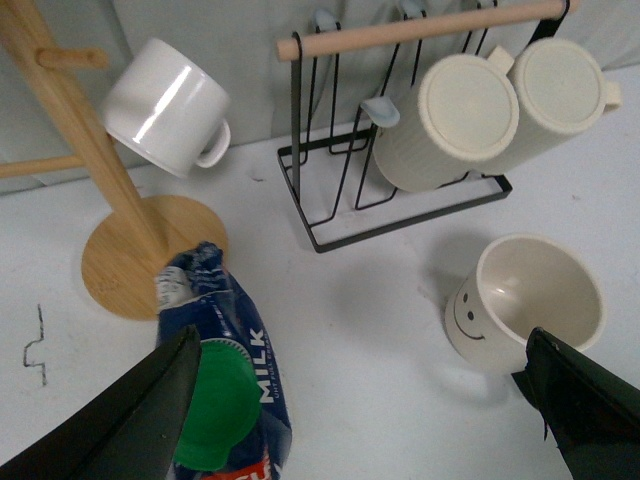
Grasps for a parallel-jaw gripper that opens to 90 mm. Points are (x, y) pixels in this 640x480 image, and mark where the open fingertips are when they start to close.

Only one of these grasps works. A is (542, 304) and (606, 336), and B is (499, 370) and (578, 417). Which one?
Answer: A

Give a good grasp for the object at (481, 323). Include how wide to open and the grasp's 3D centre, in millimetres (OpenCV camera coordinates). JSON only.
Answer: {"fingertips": [[447, 264], [490, 293]], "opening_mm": 39, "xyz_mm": [117, 26, 312]}

